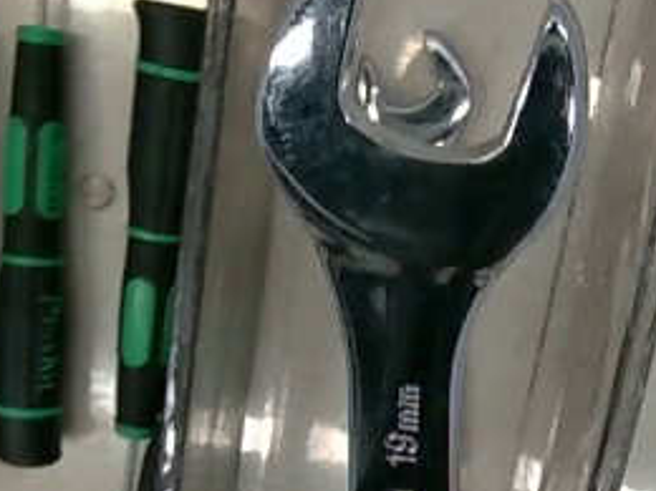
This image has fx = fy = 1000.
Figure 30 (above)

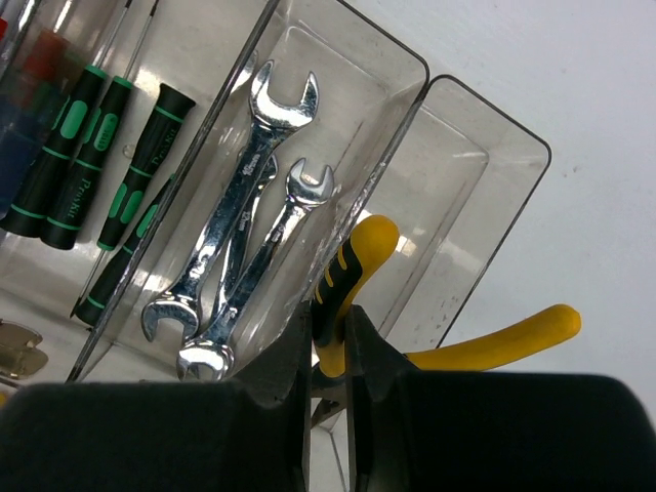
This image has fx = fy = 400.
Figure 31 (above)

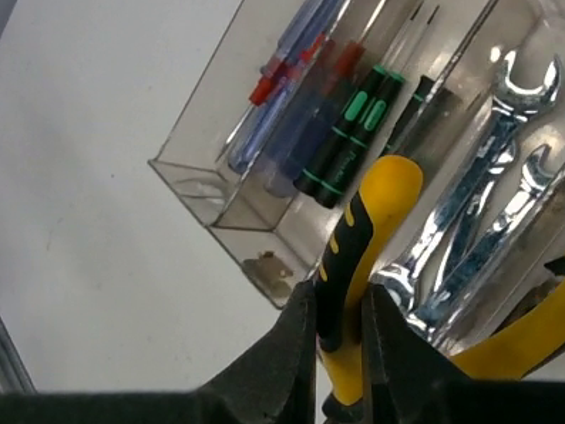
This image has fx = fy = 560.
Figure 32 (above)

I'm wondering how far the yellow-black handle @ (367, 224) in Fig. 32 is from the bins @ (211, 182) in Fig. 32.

About 306mm

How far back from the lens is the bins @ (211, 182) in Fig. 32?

About 416mm

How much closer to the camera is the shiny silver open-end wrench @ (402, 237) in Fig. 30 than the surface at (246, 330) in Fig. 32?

305mm

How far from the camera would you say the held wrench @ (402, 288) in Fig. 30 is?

About 120mm

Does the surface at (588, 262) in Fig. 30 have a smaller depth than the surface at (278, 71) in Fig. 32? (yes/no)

Yes

